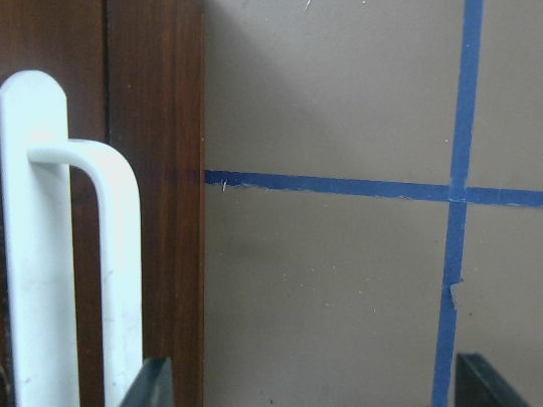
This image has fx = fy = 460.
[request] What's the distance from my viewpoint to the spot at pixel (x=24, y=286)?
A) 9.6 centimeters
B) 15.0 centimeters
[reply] B) 15.0 centimeters
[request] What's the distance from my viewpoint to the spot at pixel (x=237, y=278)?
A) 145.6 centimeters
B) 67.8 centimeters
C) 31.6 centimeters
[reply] C) 31.6 centimeters
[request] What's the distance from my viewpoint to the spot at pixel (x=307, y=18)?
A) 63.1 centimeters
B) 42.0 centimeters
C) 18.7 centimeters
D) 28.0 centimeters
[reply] D) 28.0 centimeters
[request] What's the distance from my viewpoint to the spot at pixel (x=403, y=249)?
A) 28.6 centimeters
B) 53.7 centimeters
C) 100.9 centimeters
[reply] A) 28.6 centimeters
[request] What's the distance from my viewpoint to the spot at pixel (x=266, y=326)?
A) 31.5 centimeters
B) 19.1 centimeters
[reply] A) 31.5 centimeters
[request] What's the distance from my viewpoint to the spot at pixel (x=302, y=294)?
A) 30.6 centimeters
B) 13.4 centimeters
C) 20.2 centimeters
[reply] A) 30.6 centimeters
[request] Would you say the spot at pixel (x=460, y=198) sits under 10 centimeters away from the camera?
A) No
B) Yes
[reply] A) No
